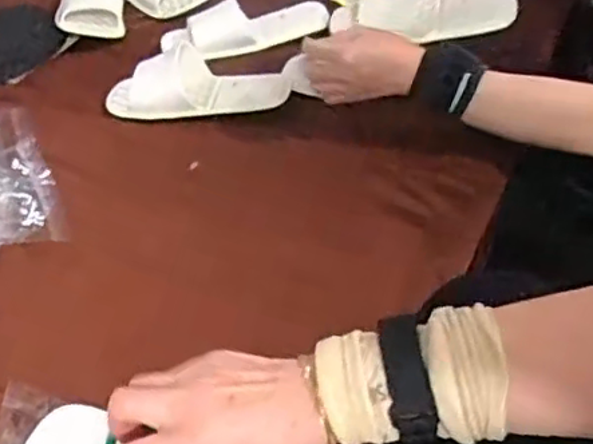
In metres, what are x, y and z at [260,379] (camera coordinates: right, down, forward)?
(-0.022, 0.094, 0.450)

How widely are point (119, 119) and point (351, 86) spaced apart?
29.2cm

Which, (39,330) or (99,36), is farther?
(99,36)

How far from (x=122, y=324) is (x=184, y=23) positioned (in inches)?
21.83

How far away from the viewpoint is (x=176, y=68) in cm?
92.5

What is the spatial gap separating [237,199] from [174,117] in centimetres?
20.6

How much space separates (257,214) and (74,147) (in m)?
0.259

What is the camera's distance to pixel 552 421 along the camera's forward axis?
1.384ft

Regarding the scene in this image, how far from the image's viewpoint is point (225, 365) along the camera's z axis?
1.505 feet

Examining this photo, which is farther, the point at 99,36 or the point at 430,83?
the point at 99,36

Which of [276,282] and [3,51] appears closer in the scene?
[276,282]

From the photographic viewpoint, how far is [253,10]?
1.182 meters

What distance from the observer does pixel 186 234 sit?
711 millimetres

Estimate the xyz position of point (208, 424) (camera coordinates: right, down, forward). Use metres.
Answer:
(-0.051, 0.116, 0.432)

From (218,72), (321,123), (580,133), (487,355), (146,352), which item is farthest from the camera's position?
(218,72)

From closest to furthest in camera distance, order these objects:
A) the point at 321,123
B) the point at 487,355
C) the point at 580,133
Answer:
the point at 487,355 → the point at 580,133 → the point at 321,123

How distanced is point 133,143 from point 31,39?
287mm

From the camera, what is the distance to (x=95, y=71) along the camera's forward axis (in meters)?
1.016

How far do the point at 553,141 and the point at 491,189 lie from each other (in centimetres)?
8.0

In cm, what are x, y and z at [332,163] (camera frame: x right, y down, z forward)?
(3.9, -6.3, 82.0)

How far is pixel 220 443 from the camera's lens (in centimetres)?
42.9

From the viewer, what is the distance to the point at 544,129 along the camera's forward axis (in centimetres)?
78.1

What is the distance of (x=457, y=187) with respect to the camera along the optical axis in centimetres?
77.8
